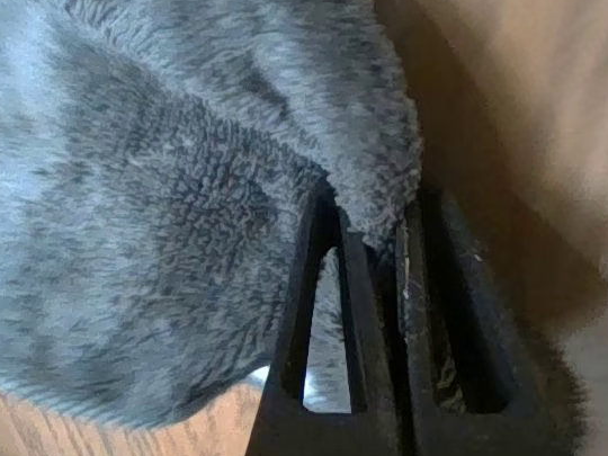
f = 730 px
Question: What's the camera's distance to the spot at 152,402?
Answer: It's 16.3cm away.

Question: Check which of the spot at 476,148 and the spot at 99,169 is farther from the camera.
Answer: That's the spot at 99,169.

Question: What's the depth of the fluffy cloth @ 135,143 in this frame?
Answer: Somewhere near 14.6cm.

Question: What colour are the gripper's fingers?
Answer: Black

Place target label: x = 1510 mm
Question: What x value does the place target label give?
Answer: The place target label gives an x value of 1510 mm.

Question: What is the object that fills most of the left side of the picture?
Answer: It is a fluffy cloth.

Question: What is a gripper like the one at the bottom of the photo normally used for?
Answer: Grasping and holding objects

